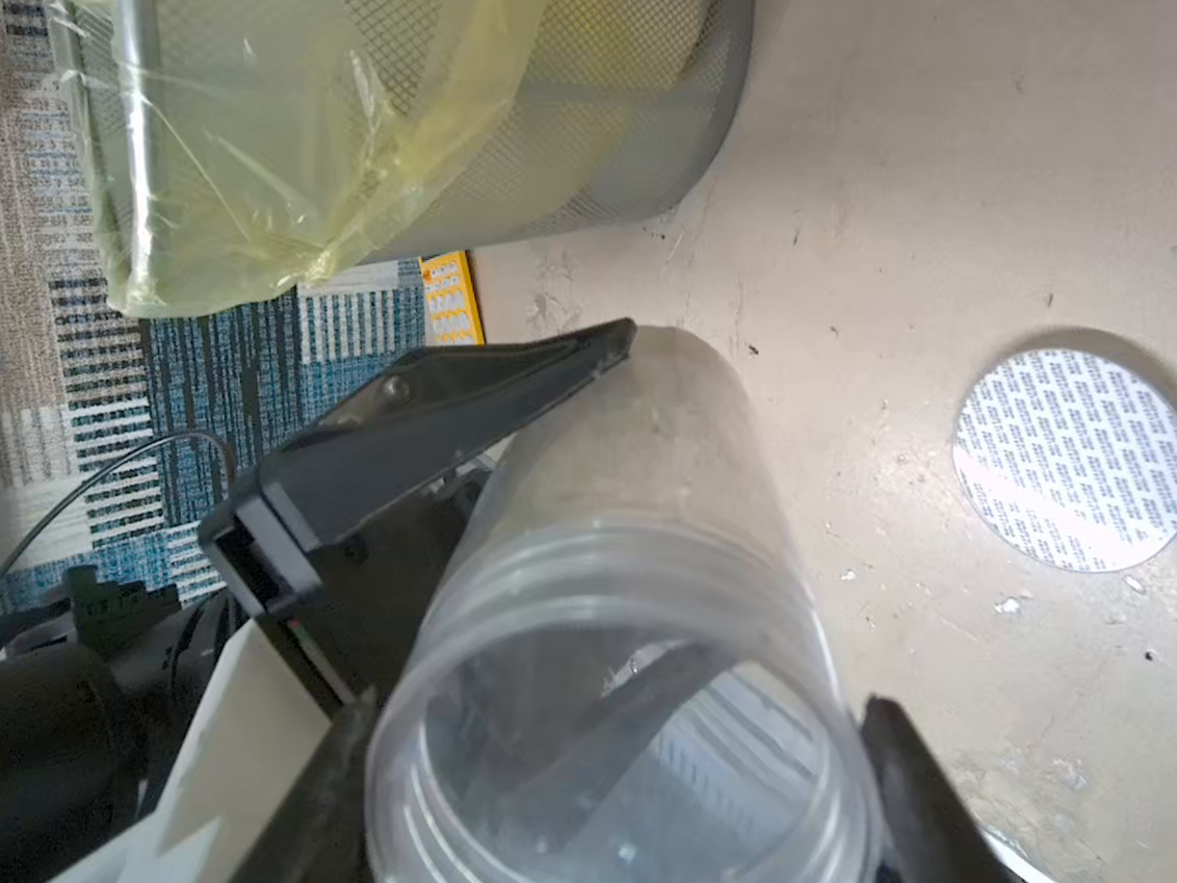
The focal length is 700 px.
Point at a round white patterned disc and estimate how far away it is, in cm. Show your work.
Pixel: (1072, 446)
Edge pixels: (1028, 554), (1122, 366)
Apparent size = sqrt((1122 - 1028)^2 + (554 - 366)^2) = 210 px
True size: about 8.4 cm
Depth = focal length * true size / apparent size = 700 * 8.4 / 210 = 28.0 cm
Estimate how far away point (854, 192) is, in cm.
33.9
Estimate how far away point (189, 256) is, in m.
0.244
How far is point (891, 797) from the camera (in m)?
0.079
